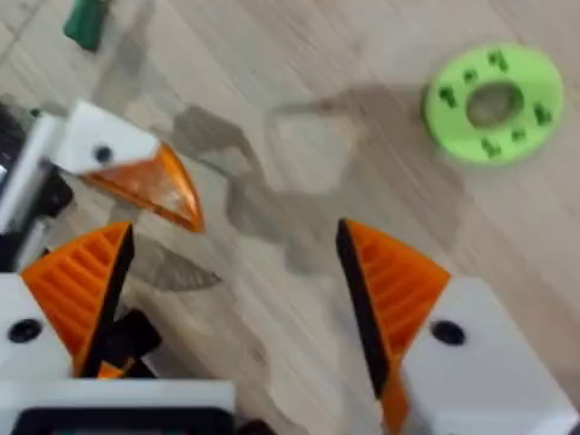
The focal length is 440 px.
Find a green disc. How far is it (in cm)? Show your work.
Pixel: (508, 67)
Edges: (494, 45), (494, 163)
Apparent size = 163 - 45 = 118 px
Actual size ≈ 8.5 cm
Distance = focal length × actual size / apparent size = 440 × 8.5 / 118 = 31.7 cm
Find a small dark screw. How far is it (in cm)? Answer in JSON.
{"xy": [24, 330], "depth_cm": 15.5}
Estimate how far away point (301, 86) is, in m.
0.373
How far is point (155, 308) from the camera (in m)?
0.461
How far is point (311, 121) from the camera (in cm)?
37.8
